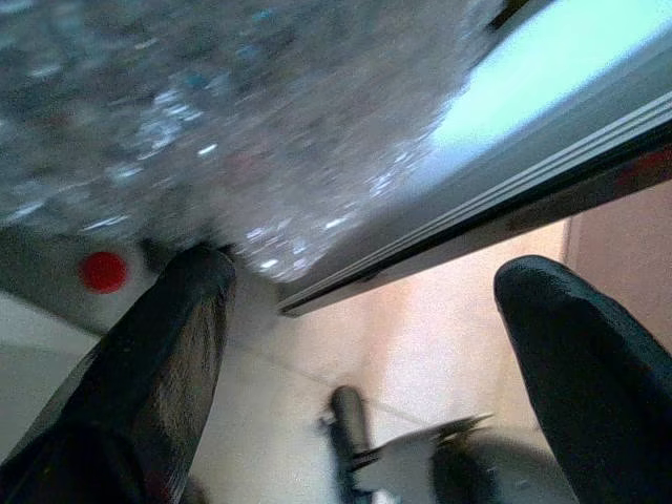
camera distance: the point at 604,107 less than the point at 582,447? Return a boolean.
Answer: False
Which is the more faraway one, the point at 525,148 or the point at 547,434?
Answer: The point at 525,148.
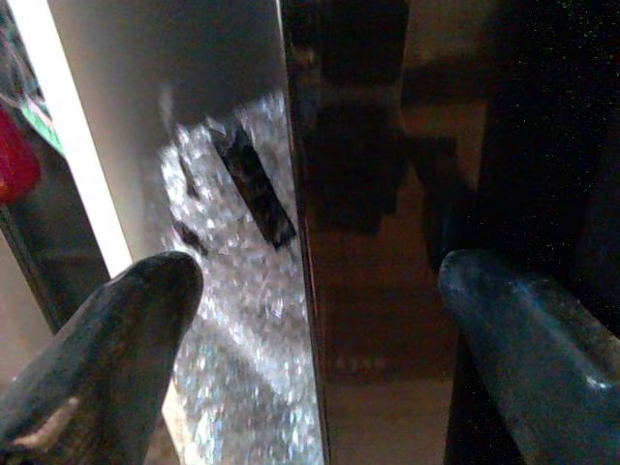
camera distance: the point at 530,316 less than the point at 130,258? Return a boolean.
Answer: True
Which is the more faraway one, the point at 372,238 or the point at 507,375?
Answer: The point at 372,238.
